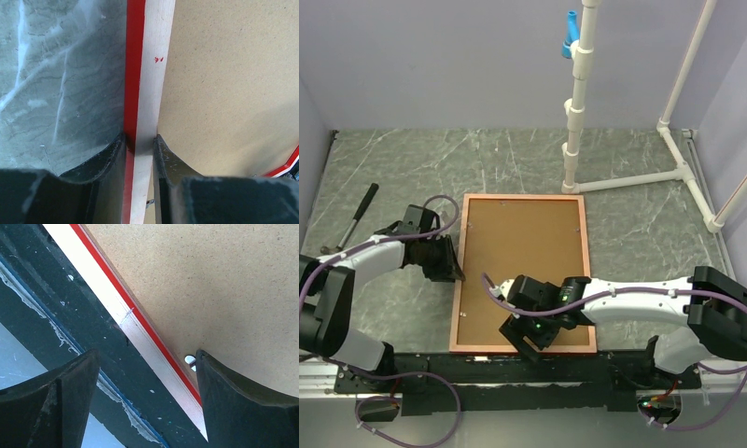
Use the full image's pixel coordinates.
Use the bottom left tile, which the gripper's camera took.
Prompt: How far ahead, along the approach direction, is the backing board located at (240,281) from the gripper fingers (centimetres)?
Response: 1.6 centimetres more.

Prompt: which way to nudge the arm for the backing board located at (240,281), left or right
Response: Right!

